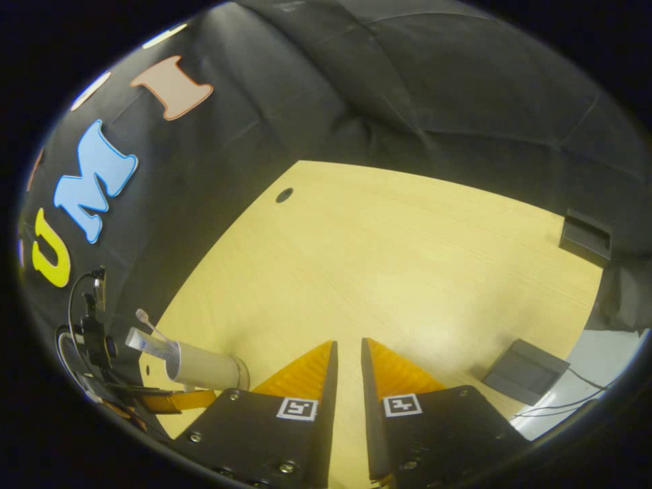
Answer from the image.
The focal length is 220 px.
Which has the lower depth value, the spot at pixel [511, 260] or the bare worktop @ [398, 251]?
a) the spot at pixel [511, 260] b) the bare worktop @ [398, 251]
a)
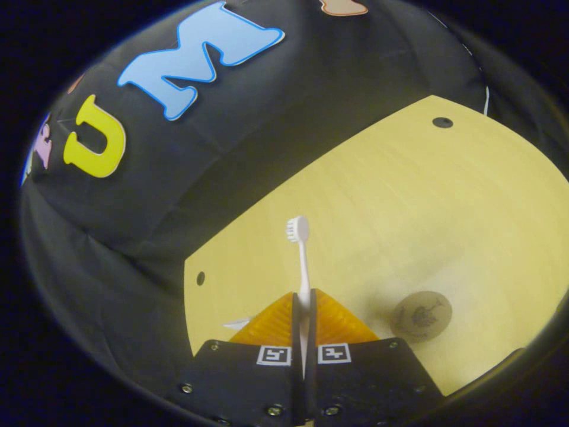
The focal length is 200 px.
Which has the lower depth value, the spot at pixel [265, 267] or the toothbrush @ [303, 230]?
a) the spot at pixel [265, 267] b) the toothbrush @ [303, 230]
b)
